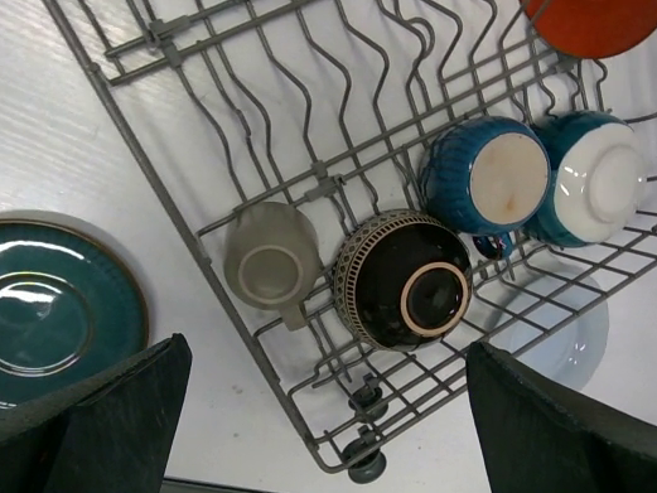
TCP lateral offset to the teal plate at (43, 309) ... Left: 0.19m
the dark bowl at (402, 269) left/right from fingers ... Right: 0.04m
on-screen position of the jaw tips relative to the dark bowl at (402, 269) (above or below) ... Below
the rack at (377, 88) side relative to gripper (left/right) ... Right
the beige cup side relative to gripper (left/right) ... Left
